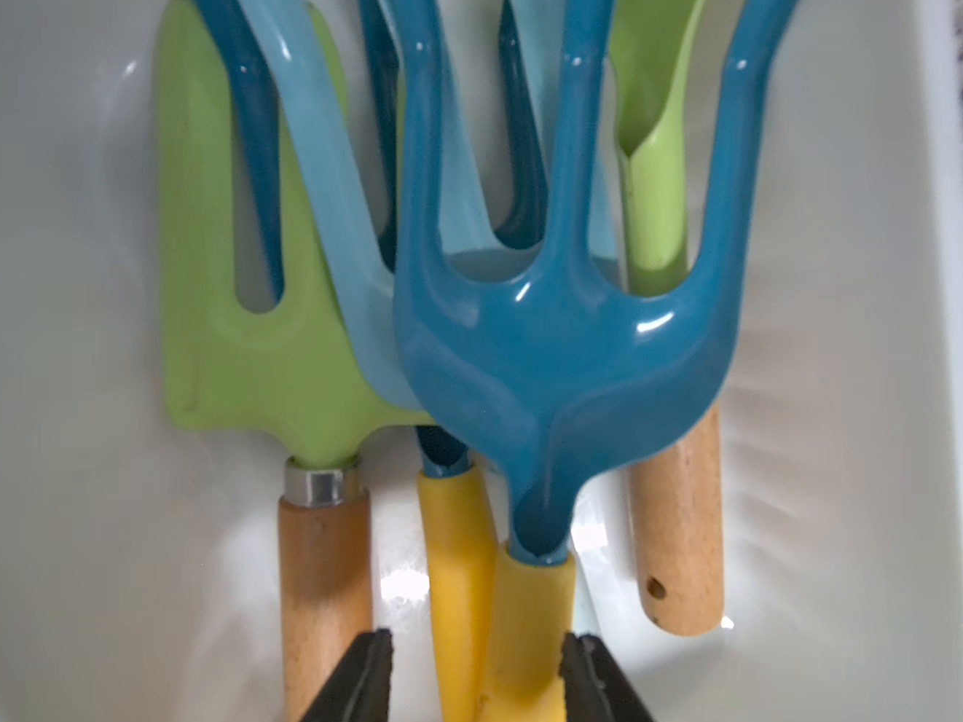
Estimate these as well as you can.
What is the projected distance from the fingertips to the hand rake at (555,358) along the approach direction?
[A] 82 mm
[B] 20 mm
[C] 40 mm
B
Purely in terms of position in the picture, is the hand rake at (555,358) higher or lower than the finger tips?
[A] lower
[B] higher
B
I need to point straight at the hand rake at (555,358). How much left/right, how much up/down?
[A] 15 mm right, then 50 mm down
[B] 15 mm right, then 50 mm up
B
